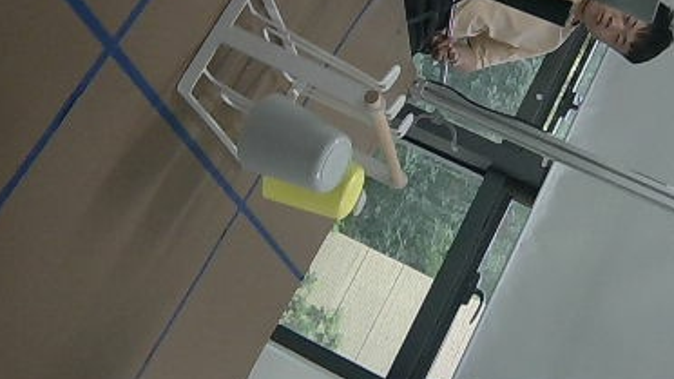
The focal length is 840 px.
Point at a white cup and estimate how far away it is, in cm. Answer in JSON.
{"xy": [290, 145], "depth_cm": 73.7}
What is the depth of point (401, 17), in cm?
128.8
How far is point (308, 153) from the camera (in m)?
0.732
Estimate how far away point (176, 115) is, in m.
0.779
